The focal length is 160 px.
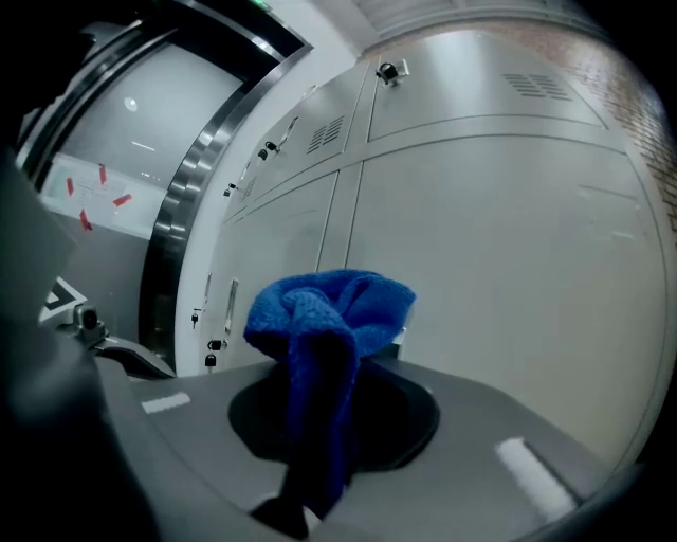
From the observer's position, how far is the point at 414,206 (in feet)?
0.342

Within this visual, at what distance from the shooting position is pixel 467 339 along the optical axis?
0.069 m

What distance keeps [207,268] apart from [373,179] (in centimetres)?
62.4

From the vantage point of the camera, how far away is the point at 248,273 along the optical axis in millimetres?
246

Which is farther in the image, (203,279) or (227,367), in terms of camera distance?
(203,279)

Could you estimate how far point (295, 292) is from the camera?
0.087 meters

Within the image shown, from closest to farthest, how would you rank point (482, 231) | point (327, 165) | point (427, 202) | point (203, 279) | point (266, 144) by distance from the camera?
point (482, 231) < point (427, 202) < point (327, 165) < point (266, 144) < point (203, 279)

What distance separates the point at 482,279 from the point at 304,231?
0.542ft

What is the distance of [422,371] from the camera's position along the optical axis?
6.5cm

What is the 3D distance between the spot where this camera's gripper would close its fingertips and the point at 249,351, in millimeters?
169

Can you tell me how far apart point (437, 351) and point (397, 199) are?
10.8 cm

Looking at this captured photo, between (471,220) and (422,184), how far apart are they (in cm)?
4.5

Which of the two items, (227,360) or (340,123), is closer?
(340,123)

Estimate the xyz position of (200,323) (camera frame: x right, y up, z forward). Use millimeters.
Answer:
(-487, -184, 439)

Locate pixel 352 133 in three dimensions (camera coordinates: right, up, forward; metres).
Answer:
(0.017, 0.175, 0.167)

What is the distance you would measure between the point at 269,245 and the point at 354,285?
17.2 cm

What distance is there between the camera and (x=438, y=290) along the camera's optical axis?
0.085m

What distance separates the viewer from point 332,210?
0.503 feet

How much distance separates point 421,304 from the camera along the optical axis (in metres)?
0.089

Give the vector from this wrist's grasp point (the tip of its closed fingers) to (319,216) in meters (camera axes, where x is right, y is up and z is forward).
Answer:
(-0.014, 0.110, 0.057)

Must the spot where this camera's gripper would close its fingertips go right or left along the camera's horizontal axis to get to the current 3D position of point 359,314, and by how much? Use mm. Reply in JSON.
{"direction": "right", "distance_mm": 18}

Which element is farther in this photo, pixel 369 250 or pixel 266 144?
pixel 266 144

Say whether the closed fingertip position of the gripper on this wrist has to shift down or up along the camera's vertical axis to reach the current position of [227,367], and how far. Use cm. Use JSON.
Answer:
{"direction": "down", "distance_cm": 13.7}

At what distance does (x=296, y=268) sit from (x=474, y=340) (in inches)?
6.31

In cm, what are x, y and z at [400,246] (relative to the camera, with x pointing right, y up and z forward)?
(4.2, 1.7, 10.5)

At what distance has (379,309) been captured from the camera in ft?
0.296

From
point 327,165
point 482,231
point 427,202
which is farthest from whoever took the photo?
point 327,165
